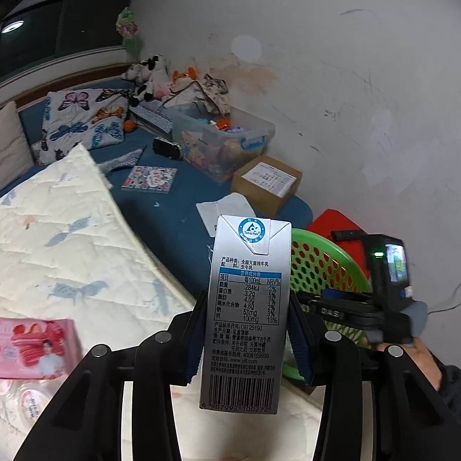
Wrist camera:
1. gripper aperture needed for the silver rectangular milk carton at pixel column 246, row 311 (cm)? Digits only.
3.9
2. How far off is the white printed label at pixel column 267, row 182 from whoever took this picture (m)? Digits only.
0.887
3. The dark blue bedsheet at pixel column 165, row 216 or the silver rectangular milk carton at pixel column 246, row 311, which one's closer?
silver rectangular milk carton
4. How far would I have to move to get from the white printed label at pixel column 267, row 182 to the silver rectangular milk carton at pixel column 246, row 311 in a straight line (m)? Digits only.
0.840
